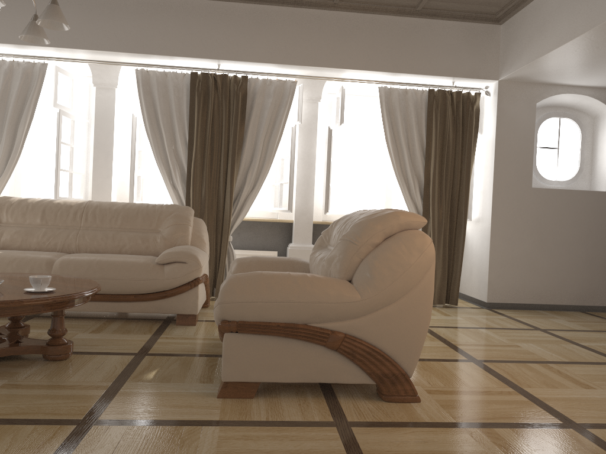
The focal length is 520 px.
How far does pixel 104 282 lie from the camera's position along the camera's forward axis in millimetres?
3752

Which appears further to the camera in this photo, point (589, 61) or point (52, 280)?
point (589, 61)

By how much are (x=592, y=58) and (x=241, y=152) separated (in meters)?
3.23

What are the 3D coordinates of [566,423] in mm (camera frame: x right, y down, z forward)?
(1128, 844, 2251)

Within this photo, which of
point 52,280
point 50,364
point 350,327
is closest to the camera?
point 350,327

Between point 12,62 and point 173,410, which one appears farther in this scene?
point 12,62

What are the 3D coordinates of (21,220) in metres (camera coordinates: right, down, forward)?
(-2.31, -0.06, 4.29)

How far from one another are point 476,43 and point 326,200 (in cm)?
216

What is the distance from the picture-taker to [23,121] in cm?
500

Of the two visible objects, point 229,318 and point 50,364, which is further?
point 50,364

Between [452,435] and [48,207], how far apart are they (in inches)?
145

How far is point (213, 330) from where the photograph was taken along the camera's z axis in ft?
12.3

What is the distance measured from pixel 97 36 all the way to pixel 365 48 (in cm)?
254

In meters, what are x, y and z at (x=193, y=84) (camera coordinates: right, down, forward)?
(-1.06, -1.39, 5.09)

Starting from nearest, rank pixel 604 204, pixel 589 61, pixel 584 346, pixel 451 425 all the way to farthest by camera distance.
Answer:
pixel 451 425 → pixel 584 346 → pixel 589 61 → pixel 604 204

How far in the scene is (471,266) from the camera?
570cm

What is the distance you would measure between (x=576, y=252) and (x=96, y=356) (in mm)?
4681

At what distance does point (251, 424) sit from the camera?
6.83 feet

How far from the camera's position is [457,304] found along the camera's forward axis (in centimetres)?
532

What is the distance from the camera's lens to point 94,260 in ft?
12.5

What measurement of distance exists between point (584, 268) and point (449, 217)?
148cm

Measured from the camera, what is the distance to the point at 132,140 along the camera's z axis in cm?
526

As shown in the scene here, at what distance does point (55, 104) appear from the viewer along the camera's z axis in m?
5.19
